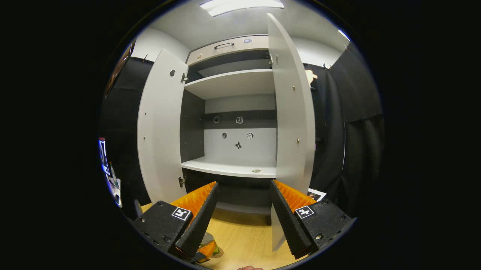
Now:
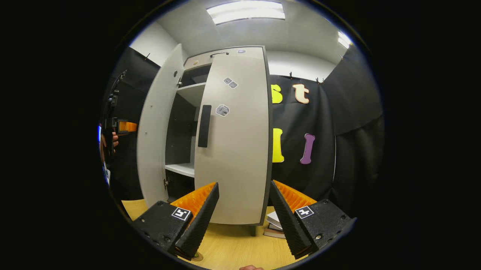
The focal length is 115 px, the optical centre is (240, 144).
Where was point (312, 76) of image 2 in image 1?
[319, 62]
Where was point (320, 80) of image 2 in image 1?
[327, 66]
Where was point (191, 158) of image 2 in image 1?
[205, 152]
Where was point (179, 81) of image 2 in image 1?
[185, 77]
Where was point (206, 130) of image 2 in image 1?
moved
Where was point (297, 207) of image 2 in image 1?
on the gripper
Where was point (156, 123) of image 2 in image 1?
[166, 122]
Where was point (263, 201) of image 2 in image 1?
hidden
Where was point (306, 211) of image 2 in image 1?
on the gripper
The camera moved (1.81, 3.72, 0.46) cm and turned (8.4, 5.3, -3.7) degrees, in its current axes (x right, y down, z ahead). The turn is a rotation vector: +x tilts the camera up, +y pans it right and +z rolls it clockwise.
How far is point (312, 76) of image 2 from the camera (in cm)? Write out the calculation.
Same point in image 1: (319, 62)
Lens distortion: too large to triangulate
Estimated depth ≈ 77.5 cm
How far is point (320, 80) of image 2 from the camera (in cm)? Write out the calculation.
Same point in image 1: (327, 66)
Lens distortion: too large to triangulate
Estimated depth ≈ 76.1 cm
